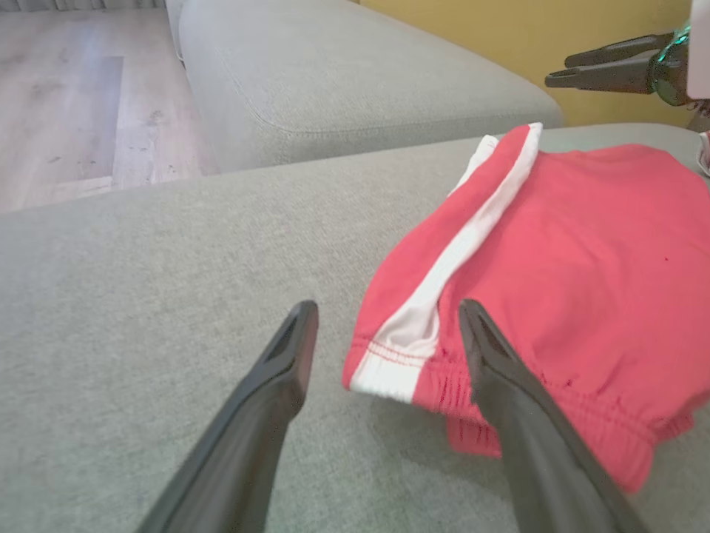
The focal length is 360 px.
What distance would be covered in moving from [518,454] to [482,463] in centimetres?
7.1

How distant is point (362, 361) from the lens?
4.84 inches

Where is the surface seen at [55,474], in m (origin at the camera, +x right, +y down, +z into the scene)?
(-0.099, 0.069, 0.120)

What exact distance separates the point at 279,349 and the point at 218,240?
14.5 cm

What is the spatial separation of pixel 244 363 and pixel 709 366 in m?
0.18

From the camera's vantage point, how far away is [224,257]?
0.668 ft

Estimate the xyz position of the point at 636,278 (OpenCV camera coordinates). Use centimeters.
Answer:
(13.7, 0.6, 16.3)

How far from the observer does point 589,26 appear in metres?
0.60

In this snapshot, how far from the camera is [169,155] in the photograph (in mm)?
1081

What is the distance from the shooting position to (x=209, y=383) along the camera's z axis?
145 millimetres

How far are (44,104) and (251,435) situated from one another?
1.74 metres

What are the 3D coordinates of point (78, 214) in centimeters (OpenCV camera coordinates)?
(-17.9, -3.4, 24.6)

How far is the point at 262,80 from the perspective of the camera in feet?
1.79

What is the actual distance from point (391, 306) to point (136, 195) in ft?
0.73

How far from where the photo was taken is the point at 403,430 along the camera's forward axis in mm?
132

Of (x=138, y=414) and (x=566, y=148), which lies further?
(x=566, y=148)

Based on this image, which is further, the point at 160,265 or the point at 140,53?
the point at 140,53

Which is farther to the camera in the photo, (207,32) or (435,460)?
(207,32)

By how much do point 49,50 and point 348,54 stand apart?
6.561 feet

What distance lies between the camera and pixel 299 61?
578 millimetres

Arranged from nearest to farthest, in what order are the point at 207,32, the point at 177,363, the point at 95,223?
the point at 177,363 < the point at 95,223 < the point at 207,32

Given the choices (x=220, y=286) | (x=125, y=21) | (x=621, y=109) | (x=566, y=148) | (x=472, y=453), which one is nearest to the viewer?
(x=472, y=453)

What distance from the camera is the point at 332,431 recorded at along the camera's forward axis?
0.432 feet
